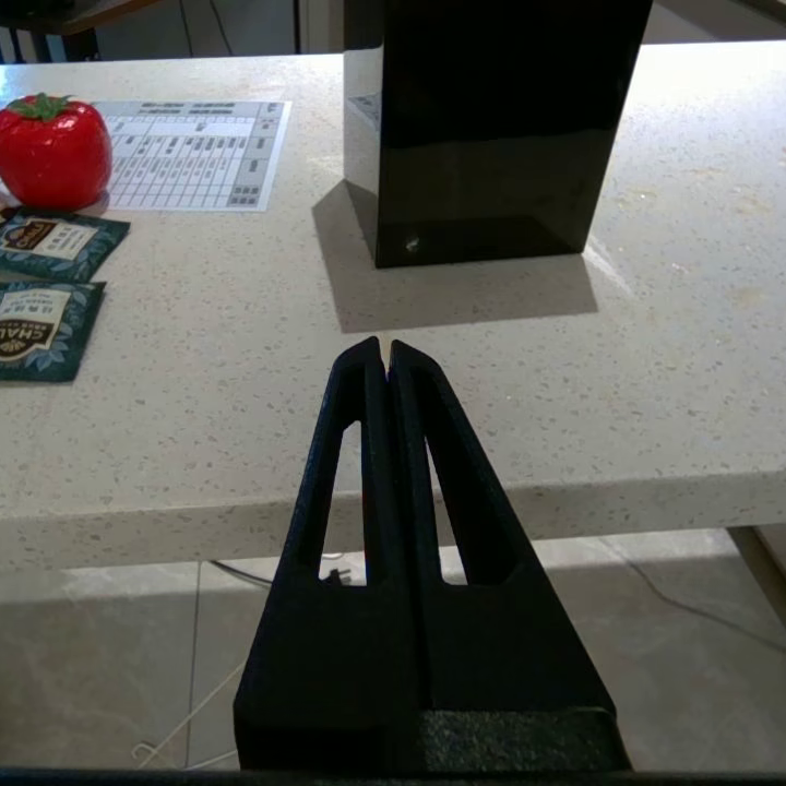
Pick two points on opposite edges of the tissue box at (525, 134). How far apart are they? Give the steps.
Actual size ≈ 13.2 cm
Edges: (379, 134), (616, 134)
Size in pixels = 616 − 379 = 237 px
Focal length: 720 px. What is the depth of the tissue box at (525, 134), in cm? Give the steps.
Depth = focal length × actual size / size in pixels = 720 × 13.2 / 237 = 40.1 cm
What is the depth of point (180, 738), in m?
1.071
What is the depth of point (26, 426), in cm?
34.0
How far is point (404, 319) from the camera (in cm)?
39.7
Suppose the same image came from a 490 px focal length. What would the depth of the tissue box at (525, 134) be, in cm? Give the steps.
Depth = focal length × actual size / size in pixels = 490 × 13.2 / 237 = 27.3 cm
